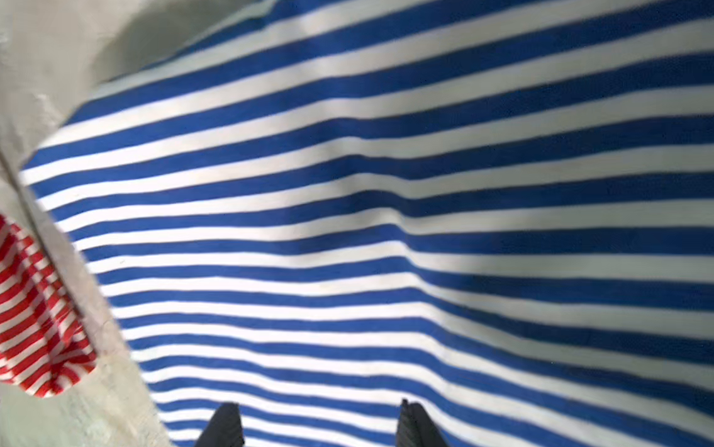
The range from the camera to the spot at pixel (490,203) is 10 cm.
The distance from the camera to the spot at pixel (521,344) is 11 cm.
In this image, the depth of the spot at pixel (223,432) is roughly 8 cm.
